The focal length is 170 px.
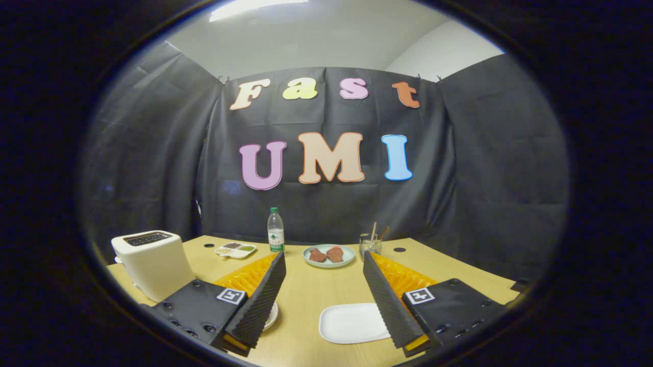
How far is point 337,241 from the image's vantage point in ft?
3.085

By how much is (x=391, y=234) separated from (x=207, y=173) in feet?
4.148

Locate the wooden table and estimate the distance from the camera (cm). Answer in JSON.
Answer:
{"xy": [306, 285], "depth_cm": 42.1}

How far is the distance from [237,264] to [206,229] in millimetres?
592

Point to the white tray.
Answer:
(352, 322)

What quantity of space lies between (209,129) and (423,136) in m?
1.562

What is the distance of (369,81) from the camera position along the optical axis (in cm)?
100.4

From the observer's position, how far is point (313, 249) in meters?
0.699

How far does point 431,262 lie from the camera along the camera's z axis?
1.652 ft

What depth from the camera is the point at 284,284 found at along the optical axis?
41.8 cm

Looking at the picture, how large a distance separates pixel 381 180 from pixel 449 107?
3.218 ft

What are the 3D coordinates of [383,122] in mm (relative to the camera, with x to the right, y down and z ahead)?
(346, -516, 986)

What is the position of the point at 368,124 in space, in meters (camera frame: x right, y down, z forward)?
(0.234, -0.486, 0.981)

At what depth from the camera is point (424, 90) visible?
1012 millimetres

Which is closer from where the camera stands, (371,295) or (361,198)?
(371,295)

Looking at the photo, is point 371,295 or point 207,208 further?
point 207,208

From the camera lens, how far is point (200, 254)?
1.665 ft

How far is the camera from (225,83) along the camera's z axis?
3.287 ft

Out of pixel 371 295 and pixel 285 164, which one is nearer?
pixel 371 295
